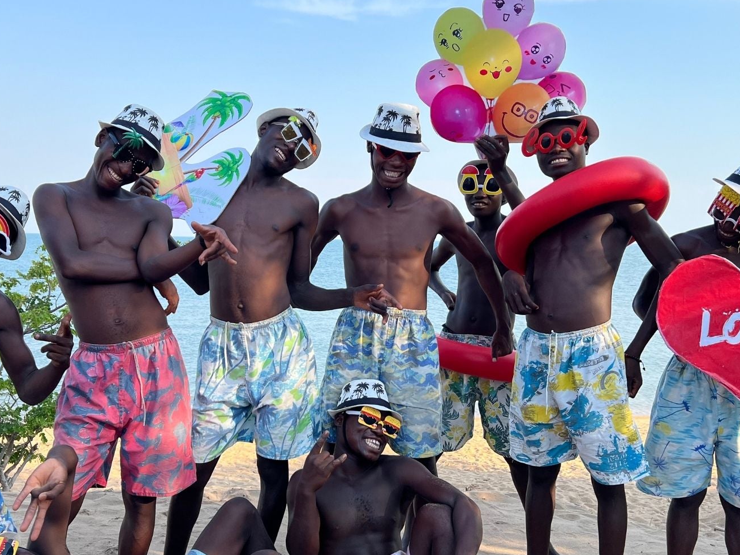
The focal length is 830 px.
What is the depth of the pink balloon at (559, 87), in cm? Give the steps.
Opposite edges: (538, 83), (586, 100)
True size ≈ 32.5 cm
Size in the image = √((586 − 538)² + (100 − 83)²) = 51 px
Depth = focal length × true size / size in the image = 830 × 32.5 / 51 = 528.9 cm
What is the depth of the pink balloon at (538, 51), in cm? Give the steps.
Opposite edges: (541, 22), (541, 78)
True size ≈ 35.0 cm
Size in the image = 78 − 22 = 56 px
Depth = focal length × true size / size in the image = 830 × 35.0 / 56 = 518.8 cm
